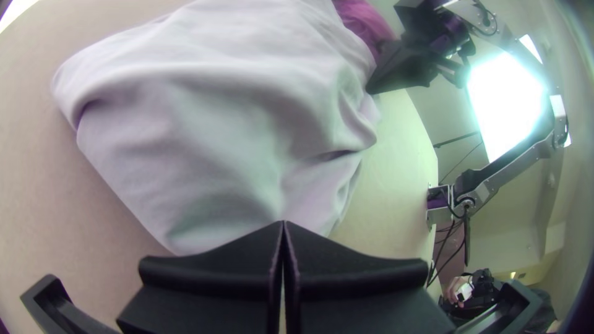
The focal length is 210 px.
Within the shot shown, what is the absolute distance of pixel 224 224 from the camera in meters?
0.093

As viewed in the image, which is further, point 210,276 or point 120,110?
point 120,110

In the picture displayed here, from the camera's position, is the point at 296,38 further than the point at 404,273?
Yes

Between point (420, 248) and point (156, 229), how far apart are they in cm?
43.4

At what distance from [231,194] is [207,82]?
1.86 inches

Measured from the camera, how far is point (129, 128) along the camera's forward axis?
6.4cm

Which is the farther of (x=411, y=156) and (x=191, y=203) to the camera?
(x=411, y=156)

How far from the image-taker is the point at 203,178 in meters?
0.080

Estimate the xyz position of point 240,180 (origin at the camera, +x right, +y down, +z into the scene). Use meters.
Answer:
(-0.018, 0.004, 0.090)

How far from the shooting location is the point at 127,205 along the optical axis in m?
0.070

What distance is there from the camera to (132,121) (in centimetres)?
6.4

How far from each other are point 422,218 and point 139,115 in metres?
0.471

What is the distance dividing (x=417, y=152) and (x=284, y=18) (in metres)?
0.437

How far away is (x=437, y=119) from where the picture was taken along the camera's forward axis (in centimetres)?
130.4

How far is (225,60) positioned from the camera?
0.278 feet

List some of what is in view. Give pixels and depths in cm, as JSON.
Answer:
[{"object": "pale shirt", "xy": [216, 136], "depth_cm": 8.0}]

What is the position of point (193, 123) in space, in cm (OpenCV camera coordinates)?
(-3.3, -1.8, 7.3)

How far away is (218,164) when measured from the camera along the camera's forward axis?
8.2cm
